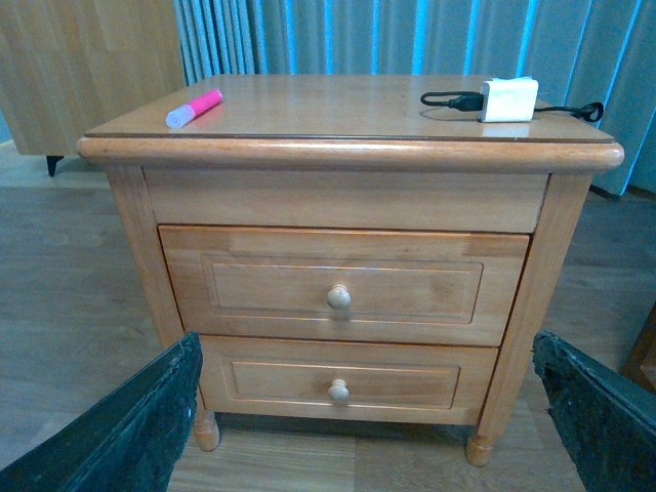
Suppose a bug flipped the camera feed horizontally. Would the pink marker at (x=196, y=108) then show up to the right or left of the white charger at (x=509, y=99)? right
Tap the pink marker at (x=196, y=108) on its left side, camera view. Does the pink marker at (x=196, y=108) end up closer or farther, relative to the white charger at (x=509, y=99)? closer
